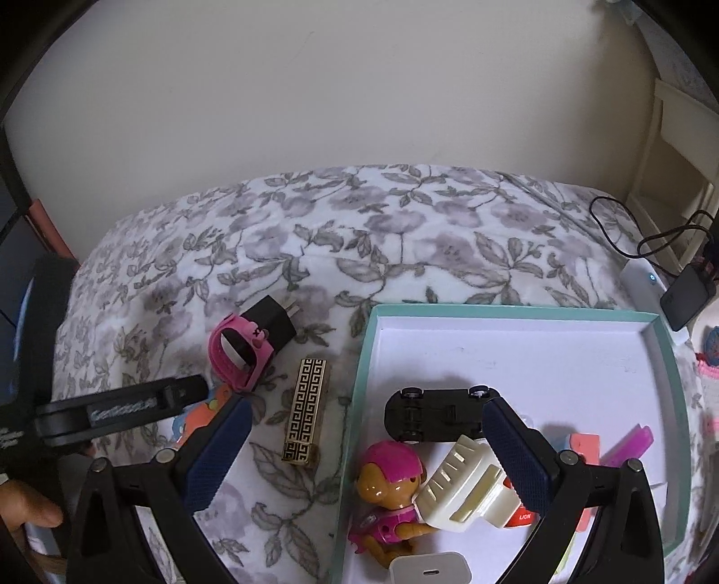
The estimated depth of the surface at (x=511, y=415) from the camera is 3.4 inches.
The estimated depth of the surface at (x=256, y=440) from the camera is 7.4 inches.
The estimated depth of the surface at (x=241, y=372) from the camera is 8.4 inches.
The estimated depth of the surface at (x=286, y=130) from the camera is 15.2 inches.
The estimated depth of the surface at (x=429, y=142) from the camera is 14.8 inches.
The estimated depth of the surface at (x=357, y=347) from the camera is 8.8 inches.
